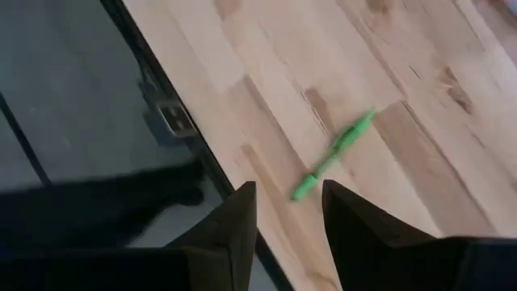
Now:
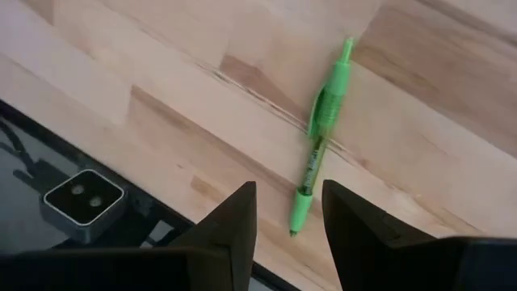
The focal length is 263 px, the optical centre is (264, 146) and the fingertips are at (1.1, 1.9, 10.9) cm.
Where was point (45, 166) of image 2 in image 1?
[153, 89]
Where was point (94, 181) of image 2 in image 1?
[181, 113]
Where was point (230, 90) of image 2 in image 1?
[304, 105]
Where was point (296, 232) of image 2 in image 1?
[295, 200]
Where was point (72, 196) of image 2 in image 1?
[170, 114]
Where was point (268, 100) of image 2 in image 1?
[321, 119]
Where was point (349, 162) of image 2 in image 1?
[344, 170]
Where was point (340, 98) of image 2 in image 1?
[358, 134]
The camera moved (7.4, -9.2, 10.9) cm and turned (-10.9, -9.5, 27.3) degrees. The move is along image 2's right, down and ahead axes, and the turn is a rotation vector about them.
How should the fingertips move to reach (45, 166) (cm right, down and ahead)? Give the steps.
Same point in image 1: (153, 89)
Lens distortion: small
Without the rotation = (153, 89) rotated by (10.9, 9.5, -27.3) degrees = (172, 89)
Disparity in x = 172 − 45 = 127 px
Pixels from centre = 172 − 264 = -92 px
Depth = (focal length × move right − pixels from centre × move ahead) / disparity = (263 × 7.4 − (-92) × 10.9) / 127 = (1946.2 − (-1002.8)) / 127 = 2949 / 127 = 23.2 cm
Right of the camera ≈ -19.6 cm
Down from the camera ≈ 1.8 cm
Offset = (right, down, depth) − fingertips = (-19.6, 1.8, 23.2) − (1.1, 1.9, 10.9) = (-20.7, -0.1, 12.3) cm
If I closed now, would that point be between the fingertips? no
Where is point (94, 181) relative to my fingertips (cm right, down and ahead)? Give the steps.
Same point in image 1: (181, 113)
Lens distortion: small
Without the rotation = (181, 113) rotated by (10.9, 9.5, -27.3) degrees = (207, 97)
Disparity in x = 207 − 94 = 113 px
Pixels from centre = 207 − 264 = -57 px
Depth = (focal length × move right − pixels from centre × move ahead) / disparity = (263 × 7.4 − (-57) × 10.9) / 113 = (1946.2 − (-621.3)) / 113 = 2567.5 / 113 = 22.7 cm
Right of the camera ≈ -14.9 cm
Down from the camera ≈ 3.1 cm
Offset = (right, down, depth) − fingertips = (-14.9, 3.1, 22.7) − (1.1, 1.9, 10.9) = (-16.0, 1.2, 11.8) cm
If I closed now, would that point be between the fingertips? no
